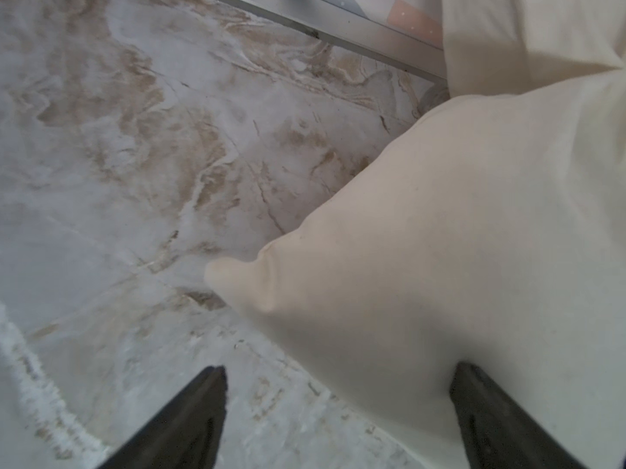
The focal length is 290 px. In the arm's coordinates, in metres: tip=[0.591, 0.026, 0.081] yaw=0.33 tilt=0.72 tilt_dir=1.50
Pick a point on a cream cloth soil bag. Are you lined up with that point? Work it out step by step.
Cream cloth soil bag: at (544, 242)
Going straight down, the gripper lands at: (307, 342)
Gap right in the picture ≈ 0.057 m
Gap up in the picture ≈ 0.042 m
Picture right, in the arm's axes = (cos(yaw), sin(yaw)) = (cos(0.33), sin(0.33)) = (0.946, 0.324)
Picture up, in the arm's axes = (-sin(yaw), cos(yaw)) = (-0.324, 0.946)
Move = gap right × picture right + gap up × picture up = 0.057 × (0.946, 0.324) + 0.042 × (-0.324, 0.946) = (0.040, 0.058) m
Target = tip + move = (0.591, 0.026) + (0.040, 0.058) = (0.631, 0.084) m
Length of the move = √(0.040² + 0.058²) = 0.070 m
Lined up (within 0.02 m)? 0.070 ≥ 0.02, so no
